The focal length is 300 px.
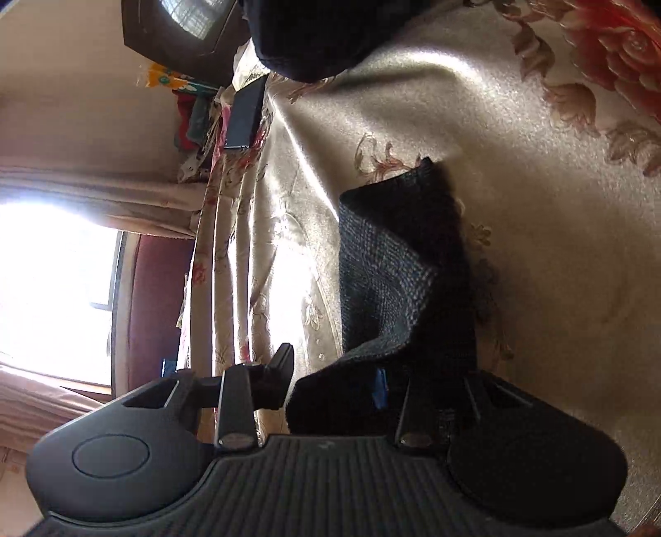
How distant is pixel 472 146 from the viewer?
0.124 meters

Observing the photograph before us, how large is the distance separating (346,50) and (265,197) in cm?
19.0

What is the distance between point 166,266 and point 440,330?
6.363 ft

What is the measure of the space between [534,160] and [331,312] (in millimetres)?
141

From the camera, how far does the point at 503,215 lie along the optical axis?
0.112m

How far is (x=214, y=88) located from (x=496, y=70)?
1.362m

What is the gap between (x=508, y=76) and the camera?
0.101 meters

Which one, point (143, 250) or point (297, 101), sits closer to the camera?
point (297, 101)

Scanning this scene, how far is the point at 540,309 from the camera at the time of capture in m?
0.097

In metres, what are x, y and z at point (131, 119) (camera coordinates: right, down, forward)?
(-1.201, -0.970, 1.454)

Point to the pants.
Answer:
[384,268]

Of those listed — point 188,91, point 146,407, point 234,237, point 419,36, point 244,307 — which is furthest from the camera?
point 188,91

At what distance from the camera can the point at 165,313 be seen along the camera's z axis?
177.7cm

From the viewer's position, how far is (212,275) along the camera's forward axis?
0.462 m

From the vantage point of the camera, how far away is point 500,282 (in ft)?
0.367

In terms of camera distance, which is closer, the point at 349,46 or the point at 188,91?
the point at 349,46

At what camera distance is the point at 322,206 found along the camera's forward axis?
0.692 ft

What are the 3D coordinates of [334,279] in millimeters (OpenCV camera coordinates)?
(6, 2, 189)
